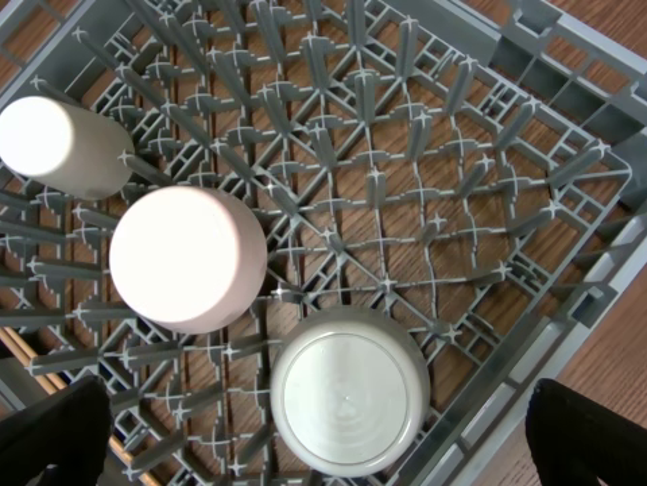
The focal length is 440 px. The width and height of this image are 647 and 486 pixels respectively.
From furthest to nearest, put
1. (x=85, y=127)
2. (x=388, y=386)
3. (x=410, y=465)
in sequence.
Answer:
(x=410, y=465), (x=85, y=127), (x=388, y=386)

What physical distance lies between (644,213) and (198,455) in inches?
15.21

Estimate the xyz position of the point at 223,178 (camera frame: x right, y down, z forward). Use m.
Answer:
(-0.092, -0.058, 0.397)

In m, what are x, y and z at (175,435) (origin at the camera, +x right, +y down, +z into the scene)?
(-0.122, 0.159, 0.359)

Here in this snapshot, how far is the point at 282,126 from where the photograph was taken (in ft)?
1.232

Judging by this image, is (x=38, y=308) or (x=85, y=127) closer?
(x=85, y=127)

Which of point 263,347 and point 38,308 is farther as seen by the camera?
point 38,308

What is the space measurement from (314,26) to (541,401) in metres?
0.402

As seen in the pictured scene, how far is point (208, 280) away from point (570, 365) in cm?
29.4

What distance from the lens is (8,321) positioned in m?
0.353

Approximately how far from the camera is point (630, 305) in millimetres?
355

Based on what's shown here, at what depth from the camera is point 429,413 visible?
0.347 m

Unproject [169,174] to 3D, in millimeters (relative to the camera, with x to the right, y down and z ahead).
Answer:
(-143, -63, 403)

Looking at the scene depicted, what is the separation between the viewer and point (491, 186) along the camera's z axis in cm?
36.5

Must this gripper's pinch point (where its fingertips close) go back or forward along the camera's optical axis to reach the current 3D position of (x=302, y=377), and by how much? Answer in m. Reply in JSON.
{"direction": "forward", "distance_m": 0.189}

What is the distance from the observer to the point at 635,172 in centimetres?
34.5

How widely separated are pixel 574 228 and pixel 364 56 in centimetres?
23.4

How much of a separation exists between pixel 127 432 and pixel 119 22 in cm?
38.5

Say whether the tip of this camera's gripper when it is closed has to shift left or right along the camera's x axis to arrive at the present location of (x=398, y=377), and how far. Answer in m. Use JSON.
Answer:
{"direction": "right", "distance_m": 0.049}

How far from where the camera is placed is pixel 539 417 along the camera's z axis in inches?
3.57

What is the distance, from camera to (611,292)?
0.265 m

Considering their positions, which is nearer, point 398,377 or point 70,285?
point 398,377

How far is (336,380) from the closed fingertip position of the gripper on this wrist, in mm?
193

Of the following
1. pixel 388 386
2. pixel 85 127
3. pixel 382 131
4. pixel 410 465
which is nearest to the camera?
pixel 388 386

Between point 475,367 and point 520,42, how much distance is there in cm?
25.5

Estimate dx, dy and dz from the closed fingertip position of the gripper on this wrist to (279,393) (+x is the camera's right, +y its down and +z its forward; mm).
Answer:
(-27, 64, 192)

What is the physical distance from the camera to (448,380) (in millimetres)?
360
